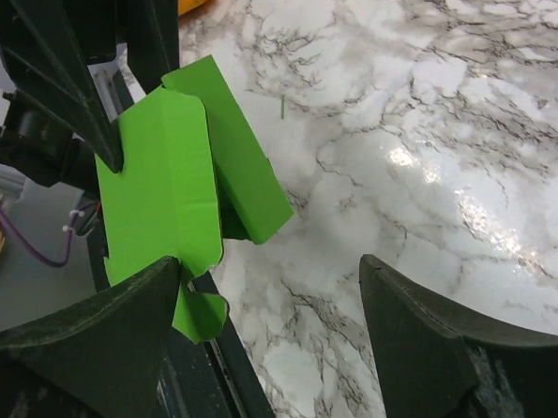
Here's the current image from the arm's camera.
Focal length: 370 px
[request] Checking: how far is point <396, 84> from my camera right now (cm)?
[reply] 29.5
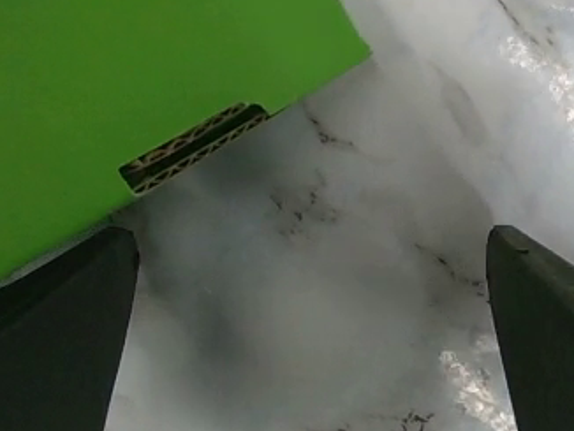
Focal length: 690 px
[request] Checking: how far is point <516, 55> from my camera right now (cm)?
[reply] 14.1
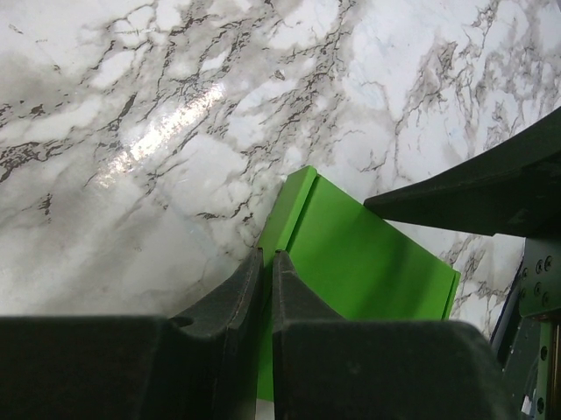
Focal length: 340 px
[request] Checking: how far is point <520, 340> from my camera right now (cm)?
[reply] 32.2
